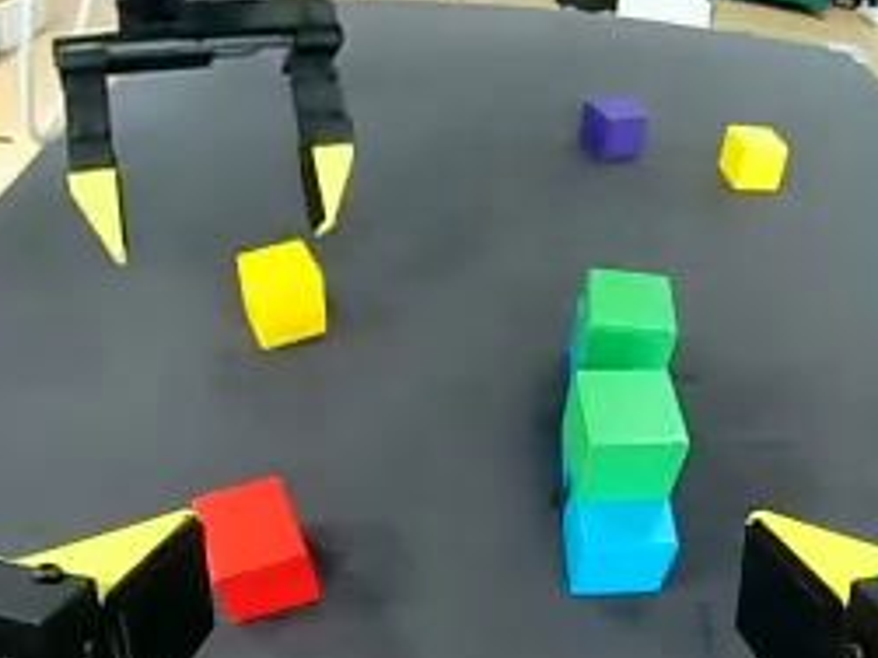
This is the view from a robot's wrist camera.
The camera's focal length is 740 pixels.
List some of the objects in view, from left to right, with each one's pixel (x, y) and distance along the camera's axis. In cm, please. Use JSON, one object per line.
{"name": "red cube", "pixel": [257, 551], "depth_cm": 19.2}
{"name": "yellow cube", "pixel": [281, 288], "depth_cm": 29.1}
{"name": "purple cube", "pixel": [613, 127], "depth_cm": 44.0}
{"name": "blue cube", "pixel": [617, 547], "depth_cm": 20.8}
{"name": "green cube", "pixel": [624, 432], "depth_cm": 20.2}
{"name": "green cube", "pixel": [624, 320], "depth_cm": 24.3}
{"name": "yellow cube", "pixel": [753, 159], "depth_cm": 42.9}

